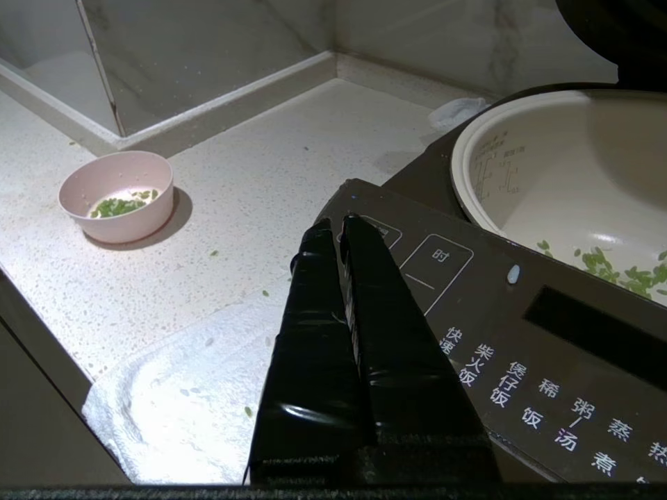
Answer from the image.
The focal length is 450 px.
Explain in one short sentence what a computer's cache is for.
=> It keeps frequently used data close at hand so the computer can reach it faster.
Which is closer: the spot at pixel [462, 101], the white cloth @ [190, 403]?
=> the white cloth @ [190, 403]
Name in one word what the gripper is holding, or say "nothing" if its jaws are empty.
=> Nothing
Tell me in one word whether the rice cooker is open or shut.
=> Open
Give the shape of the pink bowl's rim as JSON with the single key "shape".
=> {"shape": "round"}
